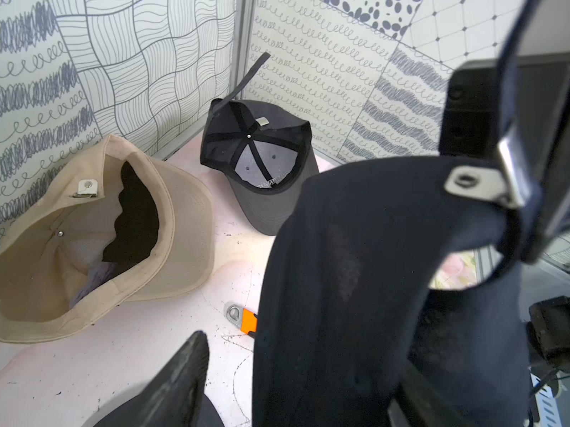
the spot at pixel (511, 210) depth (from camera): 6.9 cm
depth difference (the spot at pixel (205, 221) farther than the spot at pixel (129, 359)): 9.4 cm
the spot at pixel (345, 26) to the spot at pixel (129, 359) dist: 65.4 cm
